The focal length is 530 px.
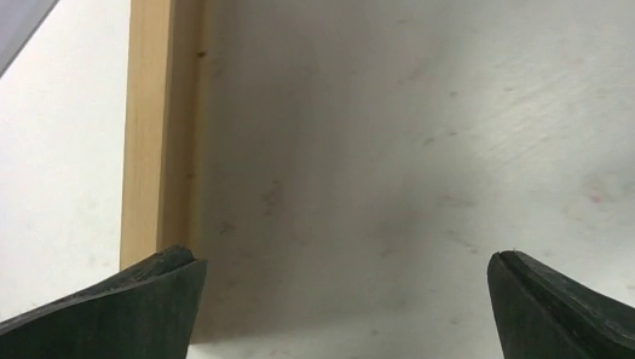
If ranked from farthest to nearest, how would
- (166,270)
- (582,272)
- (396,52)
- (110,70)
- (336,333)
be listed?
(110,70), (336,333), (396,52), (582,272), (166,270)

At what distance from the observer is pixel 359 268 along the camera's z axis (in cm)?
47.1

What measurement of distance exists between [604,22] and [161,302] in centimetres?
35.1

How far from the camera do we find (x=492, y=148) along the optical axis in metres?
0.40

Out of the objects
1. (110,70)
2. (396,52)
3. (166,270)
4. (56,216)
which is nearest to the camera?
(166,270)

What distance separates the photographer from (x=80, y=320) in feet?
0.30

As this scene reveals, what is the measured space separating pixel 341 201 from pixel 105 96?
0.33 metres

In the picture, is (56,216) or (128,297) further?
(56,216)

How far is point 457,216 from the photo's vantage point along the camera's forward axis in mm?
417

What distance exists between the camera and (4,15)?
69.7 centimetres

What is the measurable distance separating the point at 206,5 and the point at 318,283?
0.30m

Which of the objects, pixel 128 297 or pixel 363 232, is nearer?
pixel 128 297

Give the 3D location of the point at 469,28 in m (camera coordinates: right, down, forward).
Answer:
(0.117, -0.116, 0.397)

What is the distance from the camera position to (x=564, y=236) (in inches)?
14.75

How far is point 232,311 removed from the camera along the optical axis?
560mm

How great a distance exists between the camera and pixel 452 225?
1.378 ft

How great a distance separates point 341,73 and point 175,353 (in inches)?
14.19

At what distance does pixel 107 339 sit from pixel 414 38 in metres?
0.37

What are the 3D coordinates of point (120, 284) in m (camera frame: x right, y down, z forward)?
(-0.041, 0.022, 0.111)

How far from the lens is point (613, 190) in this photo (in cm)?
35.4

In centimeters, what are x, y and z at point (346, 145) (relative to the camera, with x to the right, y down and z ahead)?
(2.7, -3.0, 46.5)

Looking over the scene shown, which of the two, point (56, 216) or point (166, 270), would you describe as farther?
point (56, 216)

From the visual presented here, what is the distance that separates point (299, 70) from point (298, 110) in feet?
0.12
